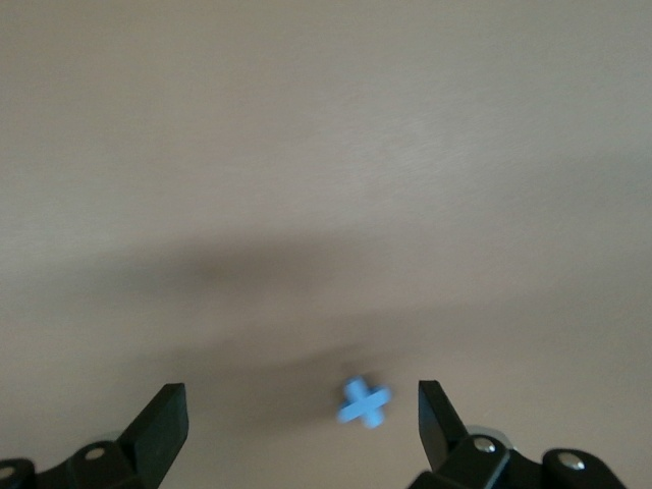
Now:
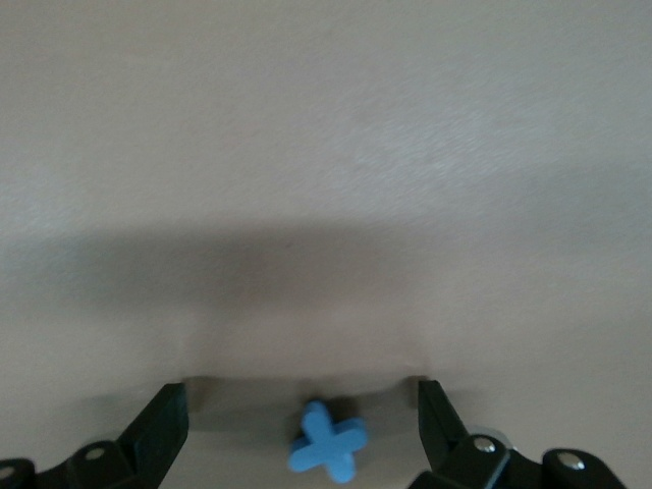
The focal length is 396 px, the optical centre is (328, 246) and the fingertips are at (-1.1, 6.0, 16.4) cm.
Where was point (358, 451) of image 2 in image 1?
[385, 405]
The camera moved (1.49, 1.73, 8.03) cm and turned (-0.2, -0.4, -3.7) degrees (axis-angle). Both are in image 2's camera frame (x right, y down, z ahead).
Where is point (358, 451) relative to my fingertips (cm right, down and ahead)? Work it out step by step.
Same point in image 1: (385, 405)
Lens distortion: small
Without the rotation = (385, 405) rotated by (0.2, 0.4, 3.7) degrees = (377, 407)
Shift in y = 407 - 451 = -44 px
Pixels from centre = 407 - 246 = 161 px
Depth = (focal length · move down - pixels from centre · move ahead) / shift = (396 · 1.73 - 161 · 8.03) / (-44) = (685.08 - 1292.83) / (-44) = -607.75 / (-44) = 13.8 cm
Right of the camera = (x - centre x) · depth / focal length = (358 - 328) · 13.8 / 396 = 1.0 cm
Down from the camera = (y - centre y) · depth / focal length = (451 - 246) · 13.8 / 396 = 7.1 cm
Offset = (right, down, depth) - fingertips = (1.0, 7.1, 13.8) - (-1.1, 6.0, 16.4) = (2.1, 1.1, -2.6) cm
Would the fingertips close on that exact spot? maybe
